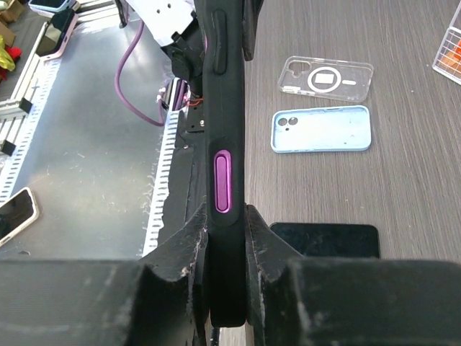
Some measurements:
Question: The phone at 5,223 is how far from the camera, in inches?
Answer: 23.3 inches or so.

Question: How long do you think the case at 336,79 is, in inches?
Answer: About 6.0 inches, I think.

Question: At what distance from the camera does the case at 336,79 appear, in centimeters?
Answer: Somewhere near 53.4 centimeters.

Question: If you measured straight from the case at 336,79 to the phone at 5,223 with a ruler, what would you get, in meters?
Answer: Estimated: 0.669 meters.

